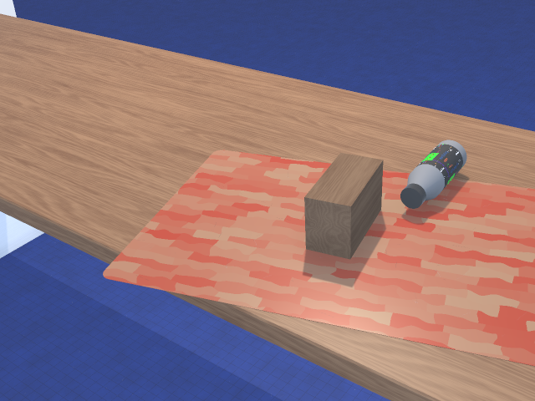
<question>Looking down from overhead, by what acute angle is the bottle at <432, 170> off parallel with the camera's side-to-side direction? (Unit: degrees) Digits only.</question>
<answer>56</answer>
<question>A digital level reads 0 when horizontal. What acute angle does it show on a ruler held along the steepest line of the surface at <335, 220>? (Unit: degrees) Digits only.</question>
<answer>90</answer>
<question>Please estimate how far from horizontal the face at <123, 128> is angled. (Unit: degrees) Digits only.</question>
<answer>0</answer>
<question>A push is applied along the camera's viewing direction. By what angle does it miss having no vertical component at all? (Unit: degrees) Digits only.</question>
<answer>31</answer>
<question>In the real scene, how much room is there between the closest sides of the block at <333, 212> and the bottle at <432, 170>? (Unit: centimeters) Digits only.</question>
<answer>2.3</answer>
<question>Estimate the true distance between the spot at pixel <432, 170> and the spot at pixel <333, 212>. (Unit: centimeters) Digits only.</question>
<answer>18.2</answer>
